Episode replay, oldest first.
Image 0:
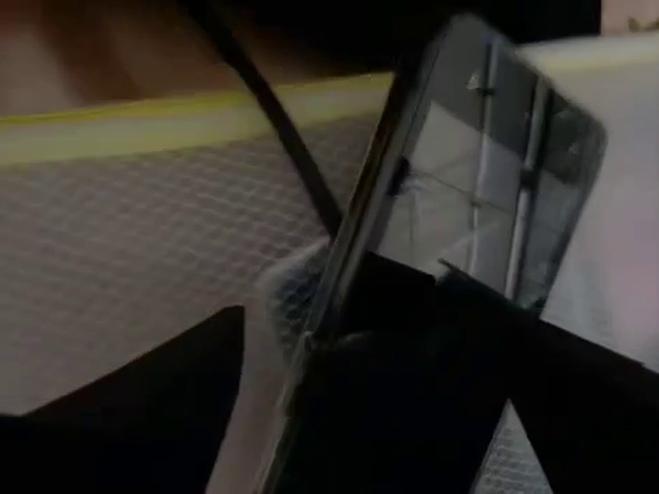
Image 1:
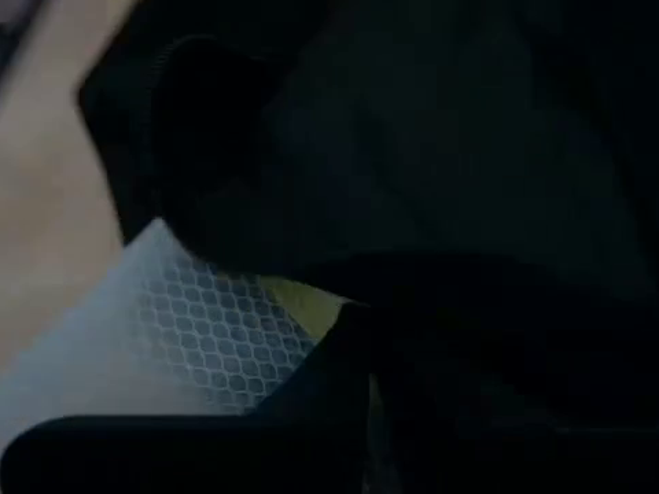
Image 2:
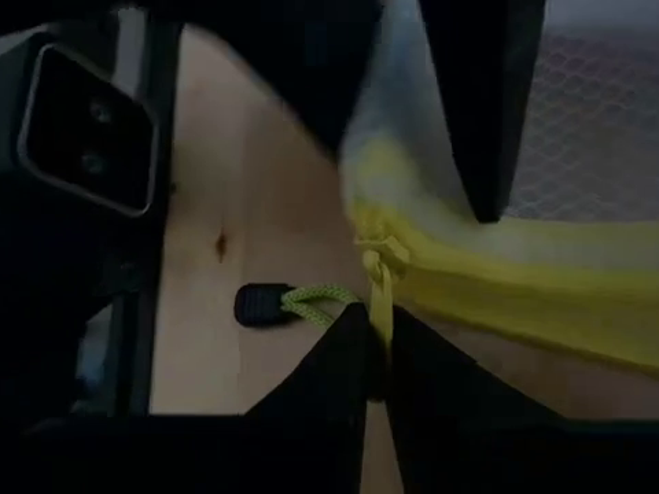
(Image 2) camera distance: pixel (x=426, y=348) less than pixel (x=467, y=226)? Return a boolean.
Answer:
True
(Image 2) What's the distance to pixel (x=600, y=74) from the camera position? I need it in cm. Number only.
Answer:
11.2
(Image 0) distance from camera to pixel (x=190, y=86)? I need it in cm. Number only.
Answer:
15.4
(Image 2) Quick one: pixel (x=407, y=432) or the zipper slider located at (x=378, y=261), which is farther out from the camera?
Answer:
zipper slider located at (x=378, y=261)
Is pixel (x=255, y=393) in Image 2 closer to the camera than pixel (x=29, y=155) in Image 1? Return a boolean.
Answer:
True
